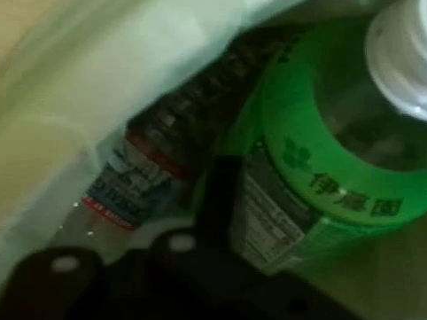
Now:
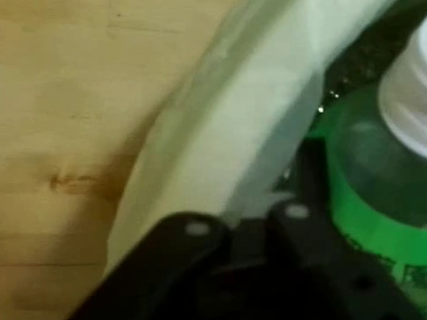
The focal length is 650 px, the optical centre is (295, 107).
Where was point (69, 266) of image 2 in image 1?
out of view
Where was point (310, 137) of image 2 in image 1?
moved
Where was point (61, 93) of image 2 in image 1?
out of view
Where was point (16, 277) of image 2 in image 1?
out of view
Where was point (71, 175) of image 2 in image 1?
out of view
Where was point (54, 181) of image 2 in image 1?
out of view
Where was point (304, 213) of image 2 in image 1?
on the gripper
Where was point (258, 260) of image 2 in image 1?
on the gripper
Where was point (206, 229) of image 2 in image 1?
on the gripper
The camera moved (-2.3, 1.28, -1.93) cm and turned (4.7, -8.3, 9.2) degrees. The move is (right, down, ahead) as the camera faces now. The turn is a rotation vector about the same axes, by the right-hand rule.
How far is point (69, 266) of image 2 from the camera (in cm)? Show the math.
In image 1: out of view, so can't triangulate
Depth ≈ 36.5 cm
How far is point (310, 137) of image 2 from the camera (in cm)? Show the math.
In image 1: it moved, so can't triangulate
Depth ≈ 15.9 cm
